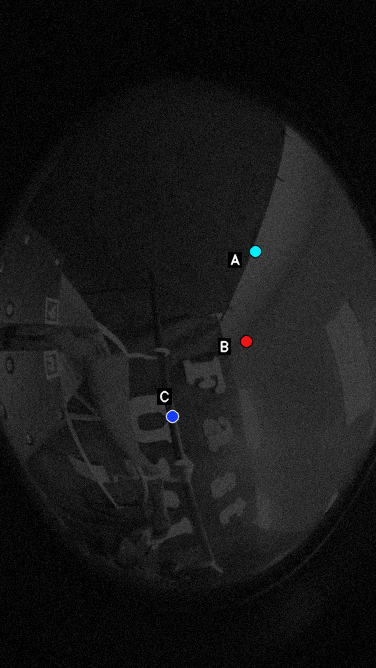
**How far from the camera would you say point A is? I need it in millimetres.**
960 mm

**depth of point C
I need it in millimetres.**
257 mm

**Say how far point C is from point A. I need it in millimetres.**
1146 mm

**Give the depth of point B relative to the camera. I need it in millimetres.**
2404 mm

